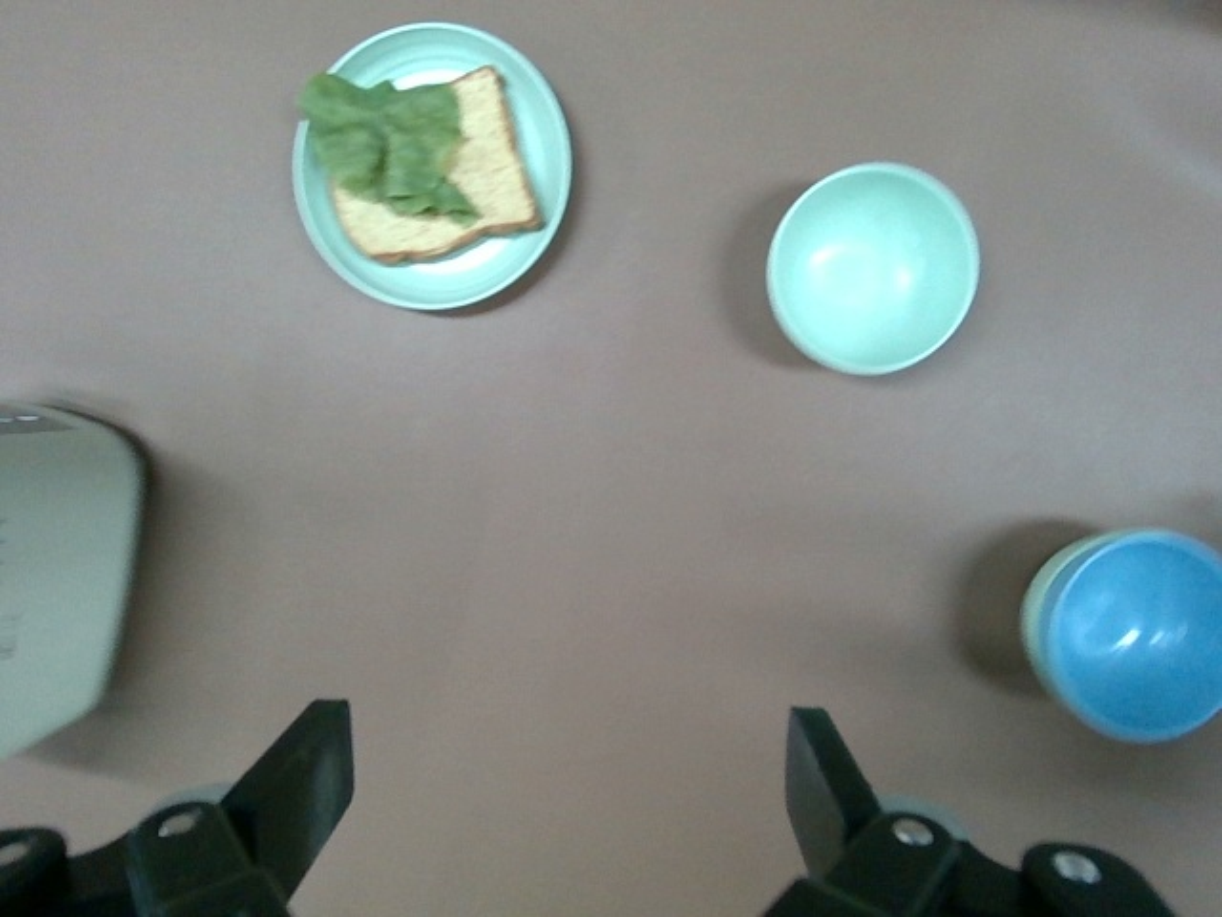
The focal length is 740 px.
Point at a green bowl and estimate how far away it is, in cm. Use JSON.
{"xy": [875, 249], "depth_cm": 52.3}
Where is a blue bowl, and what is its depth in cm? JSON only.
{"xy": [1121, 612], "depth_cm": 52.3}
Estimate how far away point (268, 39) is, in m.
0.549
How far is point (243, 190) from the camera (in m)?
0.561
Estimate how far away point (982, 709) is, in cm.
56.1
